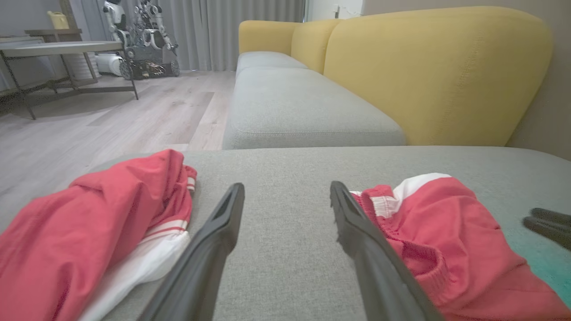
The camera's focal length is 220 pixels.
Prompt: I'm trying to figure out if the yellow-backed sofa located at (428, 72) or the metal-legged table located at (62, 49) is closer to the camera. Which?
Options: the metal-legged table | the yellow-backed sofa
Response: the yellow-backed sofa

